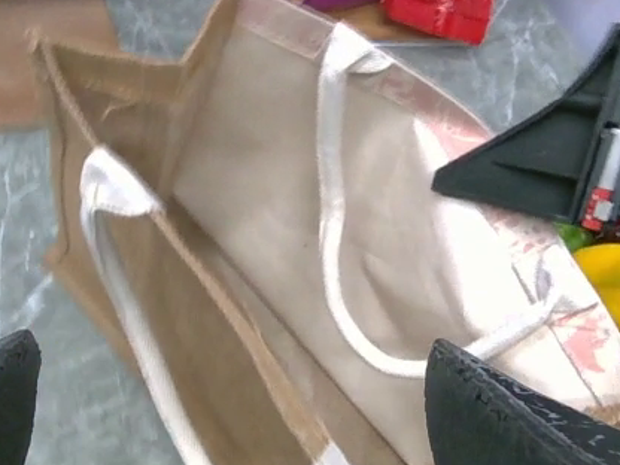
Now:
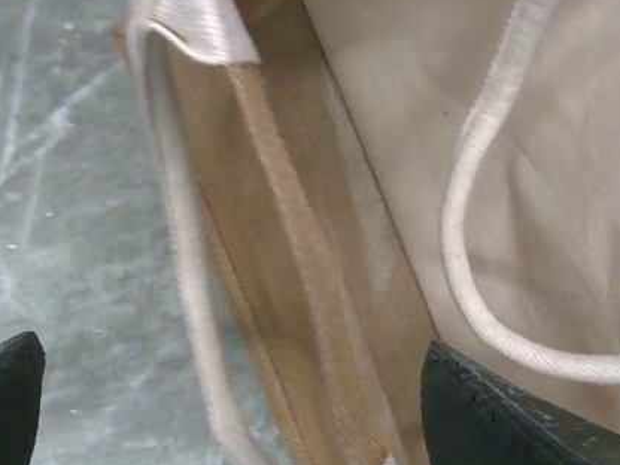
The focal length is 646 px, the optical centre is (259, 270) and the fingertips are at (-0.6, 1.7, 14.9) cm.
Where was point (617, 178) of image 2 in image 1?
[424, 237]
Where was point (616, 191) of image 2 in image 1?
[427, 245]
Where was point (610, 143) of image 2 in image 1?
[411, 218]
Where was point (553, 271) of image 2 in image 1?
[416, 322]
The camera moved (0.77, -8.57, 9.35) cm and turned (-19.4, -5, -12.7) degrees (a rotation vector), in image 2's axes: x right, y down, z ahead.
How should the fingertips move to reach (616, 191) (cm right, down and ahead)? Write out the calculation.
Match in image 1: (427, 245)
Lens distortion: small
Corrected for the turn = (427, 245) rotated by (19.4, 5, 12.7) degrees = (529, 61)
Parallax in y = 61 - 191 = -130 px
Pixels from centre = 61 - 270 = -209 px
Depth = (focal length * move down - pixels from centre * move ahead) / parallax = (646 * (-8.57) - (-209) * 9.35) / (-130) = (-5536.22 - (-1954.15)) / (-130) = -3582.07 / (-130) = 27.6 cm
Right of the camera = (x - centre x) * depth / focal length = (616 - 259) * 27.6 / 646 = 15.3 cm
Down from the camera = (y - centre y) * depth / focal length = (191 - 270) * 27.6 / 646 = -3.4 cm
From the fingertips = (right, down, depth) - fingertips = (15.3, -3.4, 27.6) - (-0.6, 1.7, 14.9) = (15.9, -5.1, 12.7) cm
Between the fingers? no
